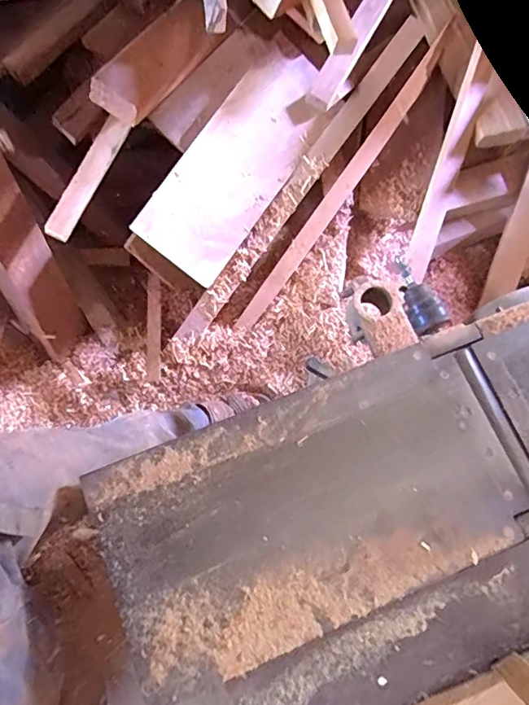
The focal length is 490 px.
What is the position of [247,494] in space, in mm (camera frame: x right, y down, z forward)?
(-21, 168, 579)

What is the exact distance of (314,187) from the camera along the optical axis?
116.6cm

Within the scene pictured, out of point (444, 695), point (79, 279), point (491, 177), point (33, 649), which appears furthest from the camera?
point (491, 177)

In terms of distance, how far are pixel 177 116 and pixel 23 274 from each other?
49.2 centimetres

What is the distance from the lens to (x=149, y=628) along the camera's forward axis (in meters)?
0.534

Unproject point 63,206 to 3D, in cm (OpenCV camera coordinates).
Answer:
(-39.6, -28.7, 96.0)

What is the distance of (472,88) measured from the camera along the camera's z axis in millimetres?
1075

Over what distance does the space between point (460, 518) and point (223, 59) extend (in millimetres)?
1005

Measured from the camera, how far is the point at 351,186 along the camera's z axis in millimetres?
1131

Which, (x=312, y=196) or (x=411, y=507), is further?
(x=312, y=196)

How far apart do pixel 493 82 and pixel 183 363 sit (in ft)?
3.114

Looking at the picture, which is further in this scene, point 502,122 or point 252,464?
point 502,122

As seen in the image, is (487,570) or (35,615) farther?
(35,615)

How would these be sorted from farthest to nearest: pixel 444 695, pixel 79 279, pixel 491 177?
1. pixel 491 177
2. pixel 79 279
3. pixel 444 695

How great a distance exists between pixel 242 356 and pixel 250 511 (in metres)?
0.650

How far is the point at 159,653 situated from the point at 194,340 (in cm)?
75.0

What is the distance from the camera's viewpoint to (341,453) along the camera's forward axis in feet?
1.952

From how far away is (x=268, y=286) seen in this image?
46.77 inches

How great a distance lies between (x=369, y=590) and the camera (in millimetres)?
551

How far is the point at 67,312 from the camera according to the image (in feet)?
4.155

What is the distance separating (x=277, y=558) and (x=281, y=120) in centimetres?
92.1

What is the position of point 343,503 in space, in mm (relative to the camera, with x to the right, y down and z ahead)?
(93, 179, 579)

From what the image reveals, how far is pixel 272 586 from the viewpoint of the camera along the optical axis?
0.551 m
